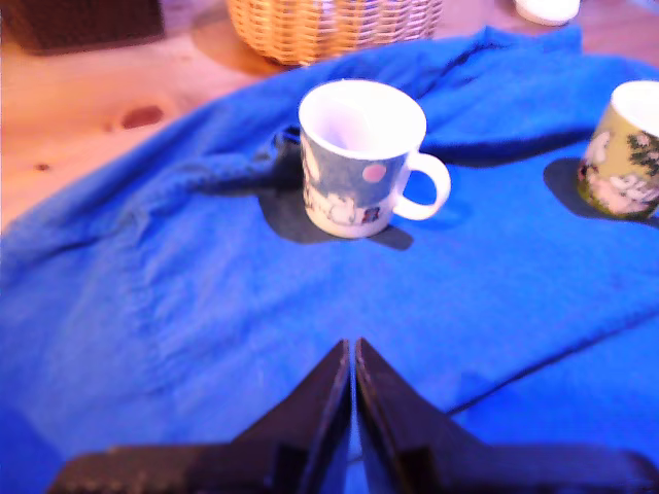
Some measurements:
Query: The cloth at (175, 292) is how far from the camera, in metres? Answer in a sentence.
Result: From where the picture was taken, the cloth at (175, 292) is about 0.291 m away.
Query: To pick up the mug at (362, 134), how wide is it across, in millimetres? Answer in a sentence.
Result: The real width of the mug at (362, 134) is roughly 75 mm.
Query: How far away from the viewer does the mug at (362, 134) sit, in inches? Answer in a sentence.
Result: From where the picture was taken, the mug at (362, 134) is about 13.2 in away.
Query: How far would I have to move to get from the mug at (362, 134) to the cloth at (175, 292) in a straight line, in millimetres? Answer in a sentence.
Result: As the crow flies, the mug at (362, 134) to the cloth at (175, 292) is 169 mm.
